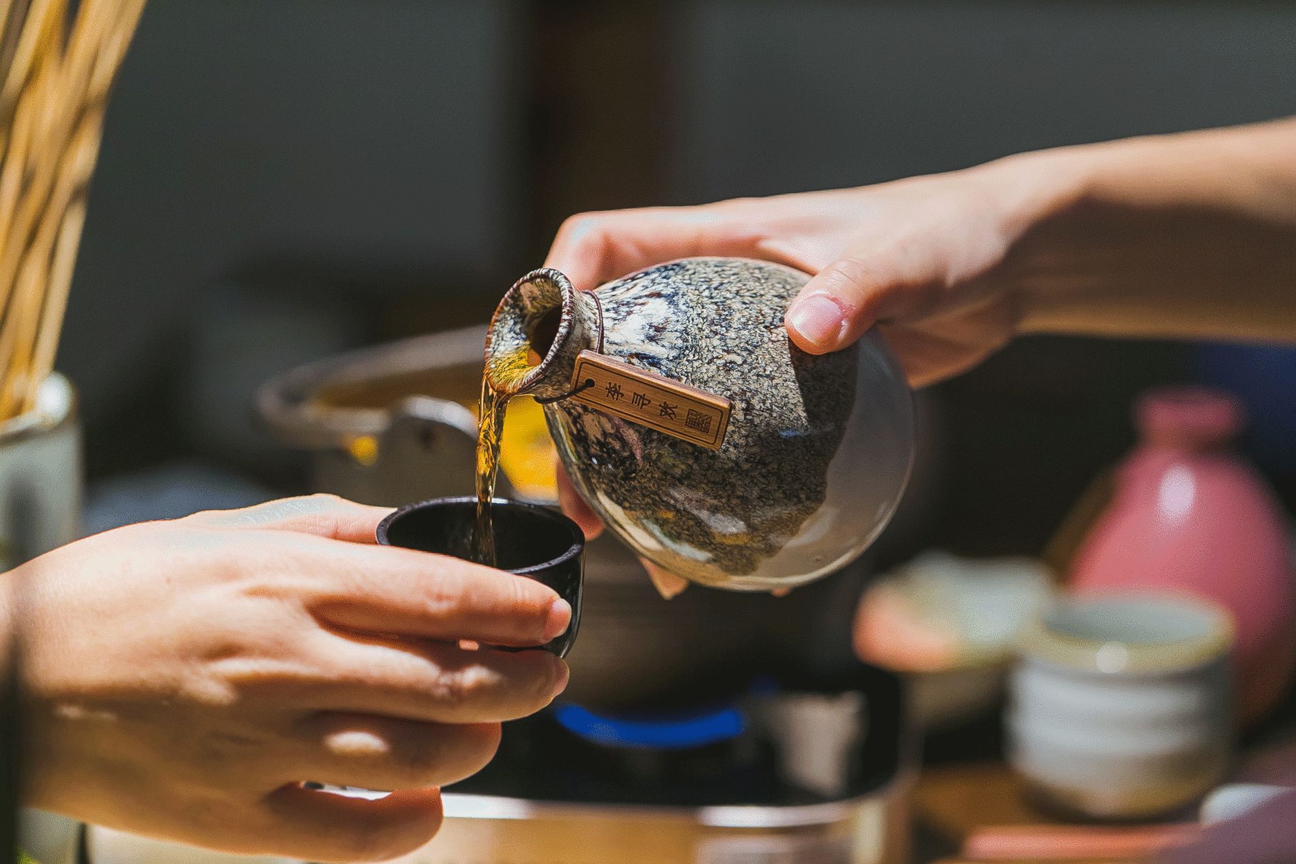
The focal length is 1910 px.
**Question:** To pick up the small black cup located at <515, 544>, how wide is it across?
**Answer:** The small black cup located at <515, 544> has a width of 51 mm.

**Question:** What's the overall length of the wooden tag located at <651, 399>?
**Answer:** The length of the wooden tag located at <651, 399> is about 42 mm.

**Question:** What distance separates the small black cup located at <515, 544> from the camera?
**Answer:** The depth of the small black cup located at <515, 544> is 507 mm.

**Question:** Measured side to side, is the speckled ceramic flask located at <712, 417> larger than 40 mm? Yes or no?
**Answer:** Yes

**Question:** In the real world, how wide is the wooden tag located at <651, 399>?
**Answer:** The wooden tag located at <651, 399> has a width of 13 mm.

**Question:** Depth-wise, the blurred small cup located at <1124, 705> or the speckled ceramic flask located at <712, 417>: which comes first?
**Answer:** Comparing the blurred small cup located at <1124, 705> with the speckled ceramic flask located at <712, 417>, the nearer to the camera is the speckled ceramic flask.

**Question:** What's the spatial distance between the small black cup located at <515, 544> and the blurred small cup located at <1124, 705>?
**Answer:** Straight-line distance, the small black cup located at <515, 544> to the blurred small cup located at <1124, 705>: 328 mm.

